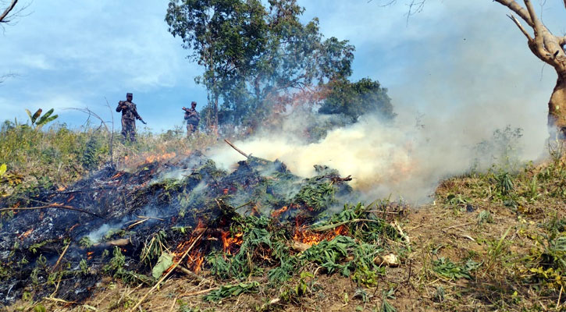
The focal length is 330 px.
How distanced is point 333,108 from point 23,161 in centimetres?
1209

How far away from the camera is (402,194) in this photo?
6.59 metres

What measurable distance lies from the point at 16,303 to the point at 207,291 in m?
2.48

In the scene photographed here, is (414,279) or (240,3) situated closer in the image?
(414,279)

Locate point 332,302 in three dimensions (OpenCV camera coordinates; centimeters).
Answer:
(51, 151, 343)

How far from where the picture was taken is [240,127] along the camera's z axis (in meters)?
15.6

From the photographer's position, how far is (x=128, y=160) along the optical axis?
1043 centimetres

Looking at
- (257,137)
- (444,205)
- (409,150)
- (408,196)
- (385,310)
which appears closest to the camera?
(385,310)

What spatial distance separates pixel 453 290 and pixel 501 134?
5423 millimetres

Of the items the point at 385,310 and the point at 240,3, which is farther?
the point at 240,3

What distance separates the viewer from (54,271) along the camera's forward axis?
455 centimetres

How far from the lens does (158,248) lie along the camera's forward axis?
456cm

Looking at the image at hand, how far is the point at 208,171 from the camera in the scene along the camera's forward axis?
6574mm

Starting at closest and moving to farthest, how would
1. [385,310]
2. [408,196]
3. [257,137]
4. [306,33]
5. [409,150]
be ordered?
[385,310] < [408,196] < [409,150] < [257,137] < [306,33]

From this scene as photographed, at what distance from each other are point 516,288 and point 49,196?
7.43 m

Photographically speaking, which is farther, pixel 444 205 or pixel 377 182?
pixel 377 182

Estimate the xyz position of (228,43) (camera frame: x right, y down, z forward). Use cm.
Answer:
(-245, -506, 1493)

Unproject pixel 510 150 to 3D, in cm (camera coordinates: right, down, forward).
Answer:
(471, -12, 689)

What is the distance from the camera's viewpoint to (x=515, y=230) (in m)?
4.35

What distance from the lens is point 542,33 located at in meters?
7.29

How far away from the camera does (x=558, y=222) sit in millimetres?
4285

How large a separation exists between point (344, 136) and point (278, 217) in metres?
5.61

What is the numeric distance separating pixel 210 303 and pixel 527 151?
23.6 feet
